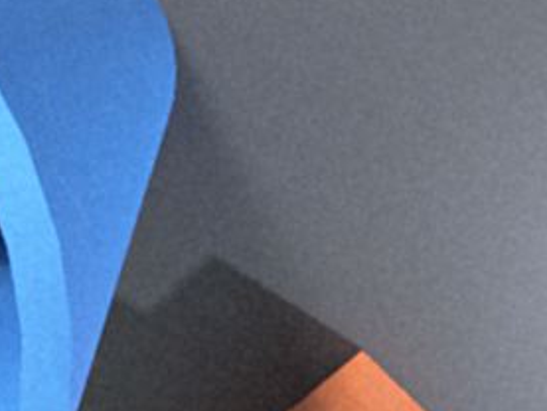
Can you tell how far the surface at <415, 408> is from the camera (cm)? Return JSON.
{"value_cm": 15.6}
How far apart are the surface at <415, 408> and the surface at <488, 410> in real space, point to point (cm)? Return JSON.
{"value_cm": 1.5}
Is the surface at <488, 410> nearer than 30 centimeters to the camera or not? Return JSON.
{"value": true}
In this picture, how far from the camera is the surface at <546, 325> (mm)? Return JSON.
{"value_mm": 153}
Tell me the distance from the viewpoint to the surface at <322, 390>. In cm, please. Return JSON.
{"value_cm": 15.6}
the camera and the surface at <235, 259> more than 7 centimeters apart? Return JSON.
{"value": true}
